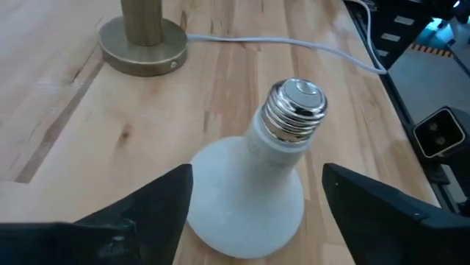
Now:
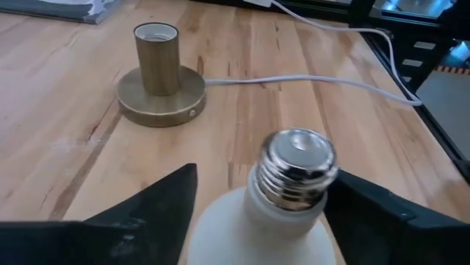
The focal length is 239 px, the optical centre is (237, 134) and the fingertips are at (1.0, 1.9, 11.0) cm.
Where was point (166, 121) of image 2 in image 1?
[148, 71]
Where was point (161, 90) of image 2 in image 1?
[144, 40]
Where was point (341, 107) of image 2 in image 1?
[315, 70]
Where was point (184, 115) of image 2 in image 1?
[165, 66]
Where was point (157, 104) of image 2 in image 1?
[139, 54]
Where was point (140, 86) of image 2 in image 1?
[123, 35]
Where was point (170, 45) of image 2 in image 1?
out of view
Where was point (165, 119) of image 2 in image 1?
[147, 68]
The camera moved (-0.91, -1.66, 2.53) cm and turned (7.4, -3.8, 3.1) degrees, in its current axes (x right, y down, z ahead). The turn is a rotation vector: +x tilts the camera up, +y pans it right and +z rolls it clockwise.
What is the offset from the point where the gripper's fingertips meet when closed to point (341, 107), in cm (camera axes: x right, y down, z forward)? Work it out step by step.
In image 1: (315, 70)
Lens distortion: small, but the point shifts too little to triangulate reliably
Depth ≈ 30.9 cm
Right of the camera ≈ 13.7 cm
Down from the camera ≈ -3.6 cm
From the fingertips = (right, down, depth) - fingertips = (13.7, -3.6, 30.9) - (1.0, 1.9, 11.0) = (12.7, -5.5, 19.9) cm
If I closed now, would that point be between the fingertips? no
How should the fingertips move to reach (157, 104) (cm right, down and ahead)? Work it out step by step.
In image 1: (139, 54)
Lens distortion: small, but the point shifts too little to triangulate reliably
Depth ≈ 24.4 cm
Right of the camera = (x - centre x) × depth / focal length = (157 - 237) × 24.4 / 239 = -8.2 cm
Down from the camera = (y - centre y) × depth / focal length = (104 - 134) × 24.4 / 239 = -3.1 cm
From the fingertips = (right, down, depth) - fingertips = (-8.2, -3.1, 24.4) - (1.0, 1.9, 11.0) = (-9.2, -5.0, 13.4) cm
If I closed now, would that point be between the fingertips? no
